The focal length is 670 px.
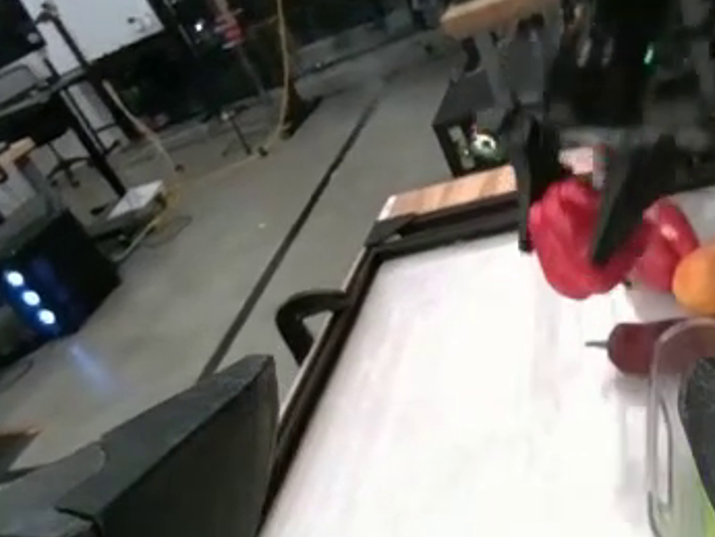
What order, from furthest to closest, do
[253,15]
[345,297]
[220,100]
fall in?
[220,100] > [253,15] > [345,297]

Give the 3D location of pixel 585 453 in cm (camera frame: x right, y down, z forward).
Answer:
(16.9, 13.7, 48.3)

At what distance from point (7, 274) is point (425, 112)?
2.215 meters

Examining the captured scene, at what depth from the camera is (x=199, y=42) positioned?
4.424 metres

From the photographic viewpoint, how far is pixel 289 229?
3.205 m

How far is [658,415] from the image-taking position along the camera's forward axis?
1.572ft

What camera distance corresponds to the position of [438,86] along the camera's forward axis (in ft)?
13.261

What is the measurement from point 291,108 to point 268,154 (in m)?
0.399

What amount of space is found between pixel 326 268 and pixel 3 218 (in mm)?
1866

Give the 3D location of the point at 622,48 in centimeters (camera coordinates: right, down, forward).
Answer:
(14.9, -12.4, 36.5)

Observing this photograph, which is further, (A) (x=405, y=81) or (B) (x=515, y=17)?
(A) (x=405, y=81)

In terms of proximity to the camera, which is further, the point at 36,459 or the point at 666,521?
the point at 36,459

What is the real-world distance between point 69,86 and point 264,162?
1.130m

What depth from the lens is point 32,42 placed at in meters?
3.620

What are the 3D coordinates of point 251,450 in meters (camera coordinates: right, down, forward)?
(-0.014, 0.025, 0.095)

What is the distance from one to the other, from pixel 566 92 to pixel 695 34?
0.078 meters

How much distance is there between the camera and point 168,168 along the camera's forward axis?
4.694 metres

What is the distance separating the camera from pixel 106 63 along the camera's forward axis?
184.89 inches

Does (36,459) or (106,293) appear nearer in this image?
(36,459)

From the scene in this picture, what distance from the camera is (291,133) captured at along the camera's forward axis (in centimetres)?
449.8

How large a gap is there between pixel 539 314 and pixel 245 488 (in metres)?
0.579

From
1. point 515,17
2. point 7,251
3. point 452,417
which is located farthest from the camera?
point 7,251

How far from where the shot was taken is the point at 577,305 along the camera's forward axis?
2.053 feet
